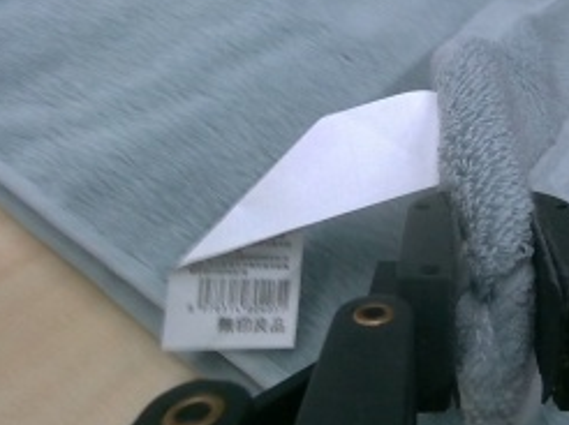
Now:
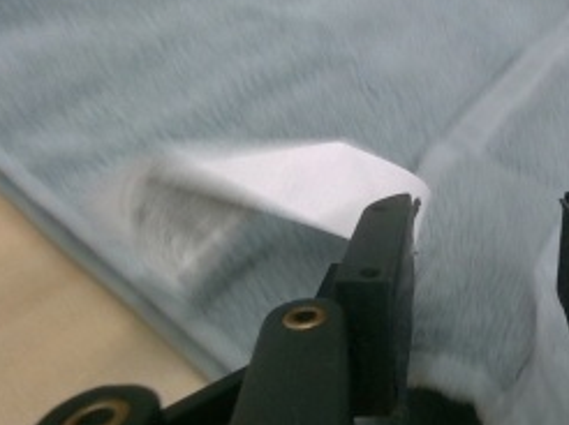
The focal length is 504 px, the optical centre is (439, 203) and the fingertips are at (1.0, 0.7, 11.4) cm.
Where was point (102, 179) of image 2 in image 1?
[61, 153]
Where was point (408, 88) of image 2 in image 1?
[383, 52]
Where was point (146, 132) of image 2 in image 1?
[107, 105]
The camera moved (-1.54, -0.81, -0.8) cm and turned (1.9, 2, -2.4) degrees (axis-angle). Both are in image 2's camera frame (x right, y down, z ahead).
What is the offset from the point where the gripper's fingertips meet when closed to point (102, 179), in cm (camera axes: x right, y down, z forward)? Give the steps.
Same point in image 1: (61, 153)
Lens distortion: small
Corrected for the turn = (61, 153) rotated by (-1.9, -2, 2.4) degrees = (36, 152)
Shift in x = 36 - 102 = -66 px
Pixels from centre = 36 - 439 = -403 px
Depth = (focal length · move right - pixels from centre · move ahead) / shift = (504 · (-1.54) - (-403) · (-0.8)) / (-66) = (-776.16 - 322.4) / (-66) = -1098.56 / (-66) = 16.6 cm
Right of the camera = (x - centre x) · depth / focal length = (102 - 439) · 16.6 / 504 = -11.1 cm
Down from the camera = (y - centre y) · depth / focal length = (179 - 203) · 16.6 / 504 = -0.8 cm
Offset = (right, down, depth) - fingertips = (-11.1, -0.8, 16.6) - (1.0, 0.7, 11.4) = (-12.1, -1.5, 5.2) cm
Between the fingers? no
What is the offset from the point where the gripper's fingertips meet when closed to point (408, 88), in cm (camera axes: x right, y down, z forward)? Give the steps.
Same point in image 1: (383, 52)
Lens distortion: small
Corrected for the turn = (383, 52) rotated by (-1.9, -2, 2.4) degrees = (372, 67)
Shift in x = 372 - 408 = -36 px
Pixels from centre = 372 - 439 = -67 px
Depth = (focal length · move right - pixels from centre · move ahead) / shift = (504 · (-1.54) - (-67) · (-0.8)) / (-36) = (-776.16 - 53.6) / (-36) = -829.76 / (-36) = 23.0 cm
Right of the camera = (x - centre x) · depth / focal length = (408 - 439) · 23.0 / 504 = -1.4 cm
Down from the camera = (y - centre y) · depth / focal length = (88 - 203) · 23.0 / 504 = -5.2 cm
Offset = (right, down, depth) - fingertips = (-1.4, -5.2, 23.0) - (1.0, 0.7, 11.4) = (-2.4, -5.9, 11.6) cm
Between the fingers? no
